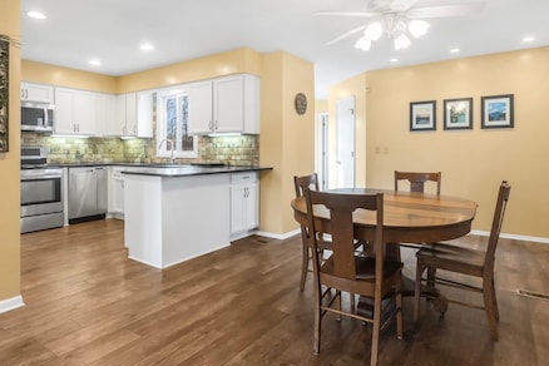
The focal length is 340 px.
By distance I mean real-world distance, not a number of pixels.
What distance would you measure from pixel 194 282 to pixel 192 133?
2.59m

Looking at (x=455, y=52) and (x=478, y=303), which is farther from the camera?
(x=455, y=52)

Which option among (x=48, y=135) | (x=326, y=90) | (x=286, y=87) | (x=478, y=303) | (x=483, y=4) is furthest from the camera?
(x=326, y=90)

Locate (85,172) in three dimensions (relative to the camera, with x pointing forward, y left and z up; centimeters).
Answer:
(538, 306, 18)

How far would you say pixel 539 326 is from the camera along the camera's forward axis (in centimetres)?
251

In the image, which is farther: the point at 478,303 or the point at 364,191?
the point at 364,191

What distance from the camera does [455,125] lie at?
199 inches

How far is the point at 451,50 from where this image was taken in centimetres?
457

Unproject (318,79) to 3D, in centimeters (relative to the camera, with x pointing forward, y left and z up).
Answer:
(644, -83, 199)

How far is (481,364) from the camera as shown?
6.81 feet

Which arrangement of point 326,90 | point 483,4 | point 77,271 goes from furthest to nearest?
point 326,90 → point 77,271 → point 483,4

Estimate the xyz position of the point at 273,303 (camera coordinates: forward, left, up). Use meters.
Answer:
(2.77, 0.02, -0.94)

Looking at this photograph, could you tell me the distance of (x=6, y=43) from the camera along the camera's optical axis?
236 cm

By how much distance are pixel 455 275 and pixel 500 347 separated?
122 cm

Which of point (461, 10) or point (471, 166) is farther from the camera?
point (471, 166)

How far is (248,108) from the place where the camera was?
4559mm

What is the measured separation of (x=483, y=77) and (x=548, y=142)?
1.16 m

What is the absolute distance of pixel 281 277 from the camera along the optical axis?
3314 millimetres

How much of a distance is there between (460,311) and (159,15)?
3.73m

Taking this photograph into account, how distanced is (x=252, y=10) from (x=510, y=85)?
3.70 metres

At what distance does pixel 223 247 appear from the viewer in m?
4.24

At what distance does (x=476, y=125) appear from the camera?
493 centimetres

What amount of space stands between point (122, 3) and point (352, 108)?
14.4 ft
